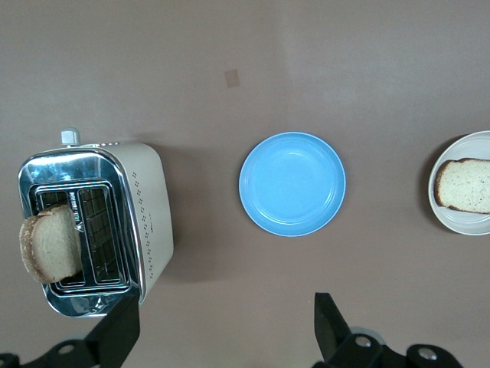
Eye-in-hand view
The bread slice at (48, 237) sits 38.7 cm from the camera.
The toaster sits 39.6 cm from the camera.
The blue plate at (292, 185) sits 56.9 cm from the camera.
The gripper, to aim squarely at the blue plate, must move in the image up.
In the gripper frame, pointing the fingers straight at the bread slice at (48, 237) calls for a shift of 25.2 cm to the left and 2.3 cm down.
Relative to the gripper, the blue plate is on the right.
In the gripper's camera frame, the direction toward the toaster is up.
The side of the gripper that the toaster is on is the left.
